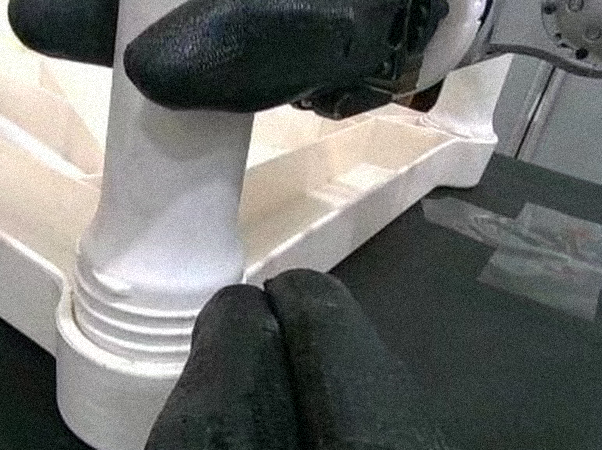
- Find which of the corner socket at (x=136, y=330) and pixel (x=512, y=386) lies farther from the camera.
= pixel (x=512, y=386)
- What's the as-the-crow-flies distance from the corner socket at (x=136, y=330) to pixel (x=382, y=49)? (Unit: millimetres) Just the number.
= 91
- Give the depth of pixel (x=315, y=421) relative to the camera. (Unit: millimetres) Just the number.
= 63
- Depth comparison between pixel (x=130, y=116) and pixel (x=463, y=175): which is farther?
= pixel (x=463, y=175)
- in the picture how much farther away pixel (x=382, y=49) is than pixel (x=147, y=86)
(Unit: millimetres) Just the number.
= 32
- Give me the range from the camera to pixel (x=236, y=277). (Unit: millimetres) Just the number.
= 162
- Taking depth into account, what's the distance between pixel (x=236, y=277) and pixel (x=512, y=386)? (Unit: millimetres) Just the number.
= 157
